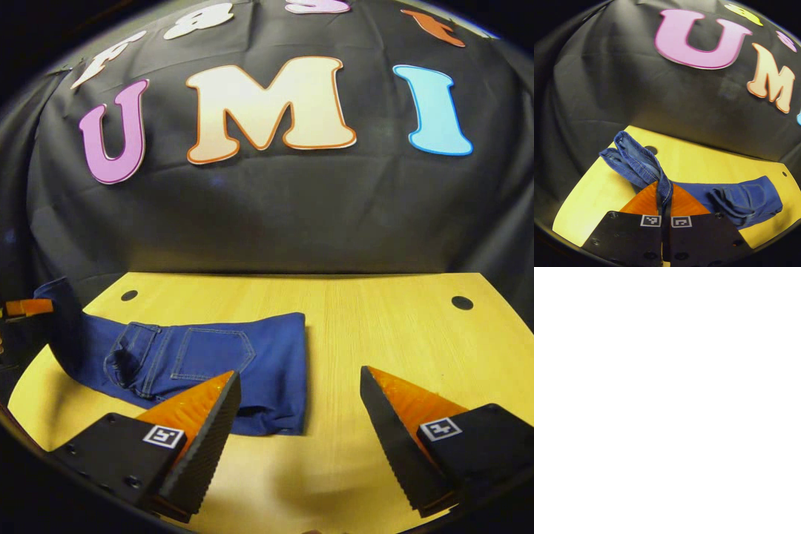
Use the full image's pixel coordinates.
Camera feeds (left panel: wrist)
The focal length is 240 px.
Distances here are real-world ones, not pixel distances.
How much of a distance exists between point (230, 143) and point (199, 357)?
47.2 cm

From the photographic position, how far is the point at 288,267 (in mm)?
596

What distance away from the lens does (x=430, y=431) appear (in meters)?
0.052

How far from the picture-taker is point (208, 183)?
501 mm

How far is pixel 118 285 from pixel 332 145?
2.660 ft

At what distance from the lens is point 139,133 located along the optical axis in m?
0.425

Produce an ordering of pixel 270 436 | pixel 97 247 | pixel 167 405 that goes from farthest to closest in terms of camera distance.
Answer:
pixel 97 247, pixel 270 436, pixel 167 405

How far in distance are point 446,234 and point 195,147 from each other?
0.644 metres

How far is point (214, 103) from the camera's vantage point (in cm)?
39.5

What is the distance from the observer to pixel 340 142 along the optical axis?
0.411 m

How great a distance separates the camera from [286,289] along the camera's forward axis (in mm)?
579

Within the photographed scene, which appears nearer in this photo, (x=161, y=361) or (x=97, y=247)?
(x=161, y=361)

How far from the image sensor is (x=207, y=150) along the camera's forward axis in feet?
1.499

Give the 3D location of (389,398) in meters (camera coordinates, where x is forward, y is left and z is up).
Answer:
(0.092, -0.060, -0.077)

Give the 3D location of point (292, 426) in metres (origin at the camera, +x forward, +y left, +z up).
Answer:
(0.231, -0.022, -0.224)

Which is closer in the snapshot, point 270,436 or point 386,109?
point 270,436

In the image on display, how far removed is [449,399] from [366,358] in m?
0.166
